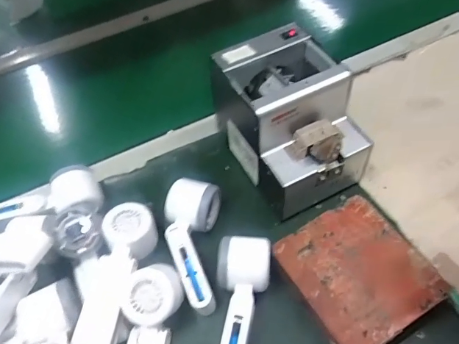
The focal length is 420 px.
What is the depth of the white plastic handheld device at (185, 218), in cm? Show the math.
Edges: (198, 180), (191, 307)
Physical size ≈ 15.1 cm
Size in the image = sqrt((198 - 191)^2 + (307 - 180)^2) = 127 px
Depth = focal length * physical size / size in the image = 420 * 15.1 / 127 = 49.9 cm
